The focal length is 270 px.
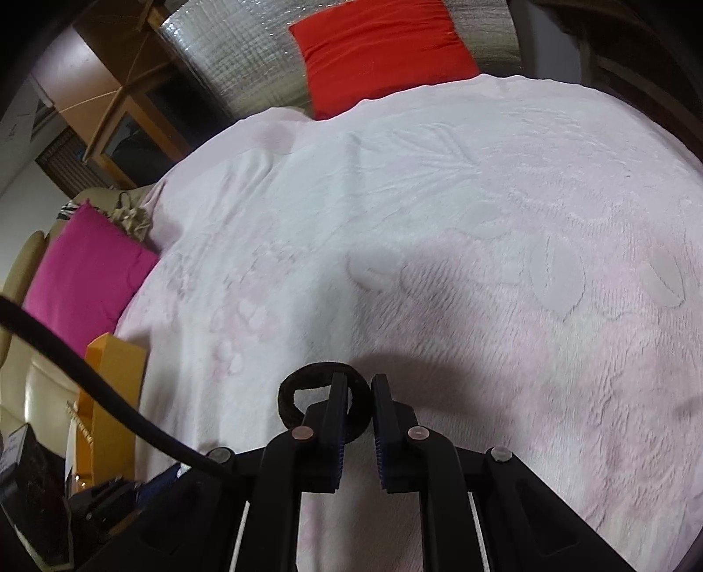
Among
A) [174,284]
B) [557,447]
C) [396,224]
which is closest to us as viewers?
[557,447]

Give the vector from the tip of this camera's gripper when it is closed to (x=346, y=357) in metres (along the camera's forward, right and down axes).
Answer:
(0.024, -0.007, -0.009)

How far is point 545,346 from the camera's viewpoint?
0.111m

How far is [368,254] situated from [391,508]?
0.505ft

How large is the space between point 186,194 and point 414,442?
603mm

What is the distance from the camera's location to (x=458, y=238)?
0.519 feet

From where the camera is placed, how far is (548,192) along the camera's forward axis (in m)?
0.147

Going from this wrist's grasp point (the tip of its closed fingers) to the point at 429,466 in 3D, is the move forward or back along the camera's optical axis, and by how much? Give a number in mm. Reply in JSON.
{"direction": "back", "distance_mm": 66}

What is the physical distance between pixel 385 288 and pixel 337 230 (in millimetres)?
74

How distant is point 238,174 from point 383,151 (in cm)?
27.2

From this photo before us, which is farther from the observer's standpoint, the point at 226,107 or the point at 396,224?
the point at 226,107

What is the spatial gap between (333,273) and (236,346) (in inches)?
3.79

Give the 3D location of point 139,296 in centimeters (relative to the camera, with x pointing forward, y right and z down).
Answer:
(40.6, -42.9, -2.7)

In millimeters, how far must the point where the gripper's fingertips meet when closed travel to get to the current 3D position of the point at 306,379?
26

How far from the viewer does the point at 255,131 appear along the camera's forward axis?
40.7 centimetres

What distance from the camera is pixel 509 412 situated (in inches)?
4.14

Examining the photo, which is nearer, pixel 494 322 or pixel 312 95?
pixel 494 322

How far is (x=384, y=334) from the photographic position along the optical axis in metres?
0.149

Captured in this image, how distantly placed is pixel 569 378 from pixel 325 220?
8.27 inches

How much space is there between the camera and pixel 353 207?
21.6 centimetres

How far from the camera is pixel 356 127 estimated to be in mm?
326

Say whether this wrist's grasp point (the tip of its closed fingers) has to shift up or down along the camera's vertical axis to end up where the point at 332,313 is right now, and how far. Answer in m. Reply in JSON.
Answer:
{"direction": "up", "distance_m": 0.034}

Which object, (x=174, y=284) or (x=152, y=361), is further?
(x=174, y=284)

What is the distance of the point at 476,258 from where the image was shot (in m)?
0.147

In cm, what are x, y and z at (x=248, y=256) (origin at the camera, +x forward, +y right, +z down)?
(25.2, -10.9, -5.4)

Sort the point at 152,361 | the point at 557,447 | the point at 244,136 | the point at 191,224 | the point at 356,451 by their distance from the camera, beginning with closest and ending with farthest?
1. the point at 557,447
2. the point at 356,451
3. the point at 152,361
4. the point at 244,136
5. the point at 191,224

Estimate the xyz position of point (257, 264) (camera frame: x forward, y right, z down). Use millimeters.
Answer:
(233, -90, -41)
